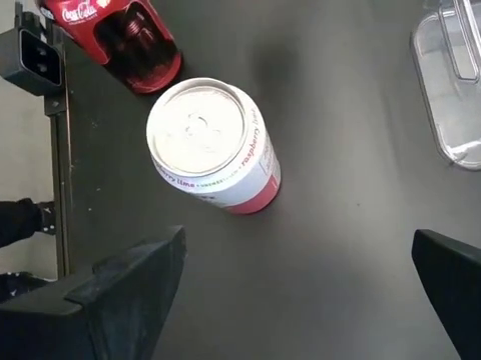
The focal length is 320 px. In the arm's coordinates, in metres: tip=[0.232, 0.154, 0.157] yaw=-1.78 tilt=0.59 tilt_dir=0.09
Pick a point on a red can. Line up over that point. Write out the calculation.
Red can: pixel (115, 28)
Going straight down, the gripper lands at: (319, 243)
Error right in the picture ≈ -0.136 m
Error up in the picture ≈ 0.152 m
Picture right, in the arm's axes = (cos(yaw), sin(yaw)) = (cos(-1.78), sin(-1.78)) = (-0.208, -0.978)
Picture up, in the arm's axes = (-sin(yaw), cos(yaw)) = (0.978, -0.208)
Move = error right · picture right + error up · picture up = -0.136 · (-0.208, -0.978) + 0.152 · (0.978, -0.208) = (0.177, 0.101) m
New position = tip + move = (0.232, 0.154) + (0.177, 0.101) = (0.409, 0.255) m
Length of the move = √(0.177² + 0.101²) = 0.204 m
Lined up before the move (within 0.02 m)? 0.204 ≥ 0.02, so no
